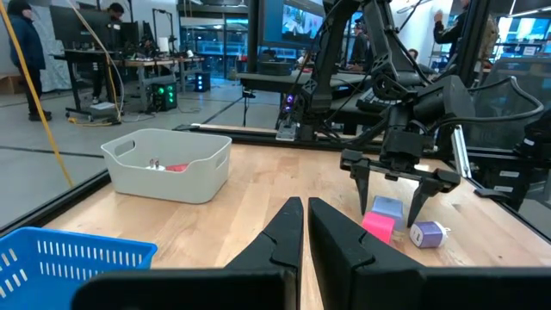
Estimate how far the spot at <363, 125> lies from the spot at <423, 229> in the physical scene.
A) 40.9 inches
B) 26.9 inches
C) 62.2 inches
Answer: B
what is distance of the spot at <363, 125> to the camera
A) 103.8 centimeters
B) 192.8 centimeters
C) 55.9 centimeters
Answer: A
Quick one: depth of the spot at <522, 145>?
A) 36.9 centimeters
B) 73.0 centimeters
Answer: B
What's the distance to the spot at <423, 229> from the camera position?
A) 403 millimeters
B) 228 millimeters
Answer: A
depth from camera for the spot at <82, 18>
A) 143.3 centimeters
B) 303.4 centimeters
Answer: B
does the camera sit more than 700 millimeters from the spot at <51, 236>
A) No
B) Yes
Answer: A
